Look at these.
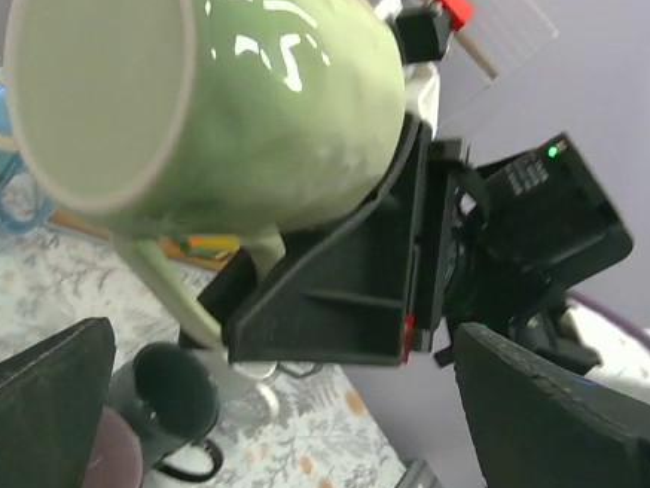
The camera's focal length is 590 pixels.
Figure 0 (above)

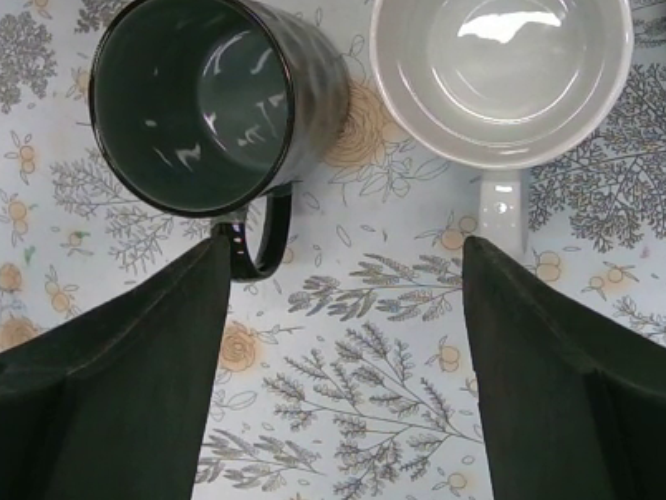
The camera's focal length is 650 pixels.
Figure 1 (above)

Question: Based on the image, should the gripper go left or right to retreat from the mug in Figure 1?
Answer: right

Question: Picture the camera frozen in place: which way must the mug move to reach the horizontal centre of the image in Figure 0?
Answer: right

